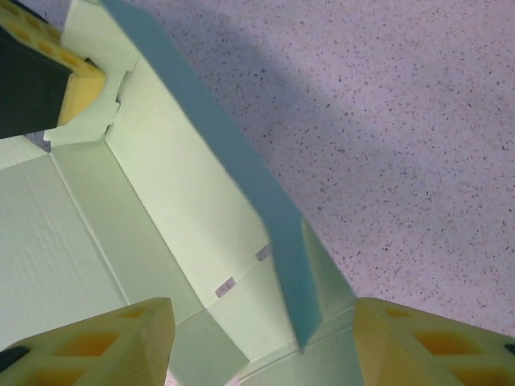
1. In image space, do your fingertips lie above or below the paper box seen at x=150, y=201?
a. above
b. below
b
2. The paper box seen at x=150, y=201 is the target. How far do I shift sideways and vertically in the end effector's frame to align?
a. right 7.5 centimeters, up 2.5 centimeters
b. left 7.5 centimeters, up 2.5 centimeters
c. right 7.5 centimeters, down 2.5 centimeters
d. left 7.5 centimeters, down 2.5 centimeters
d
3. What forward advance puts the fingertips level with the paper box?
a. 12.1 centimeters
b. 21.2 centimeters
a
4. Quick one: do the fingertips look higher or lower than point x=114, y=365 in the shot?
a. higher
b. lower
a
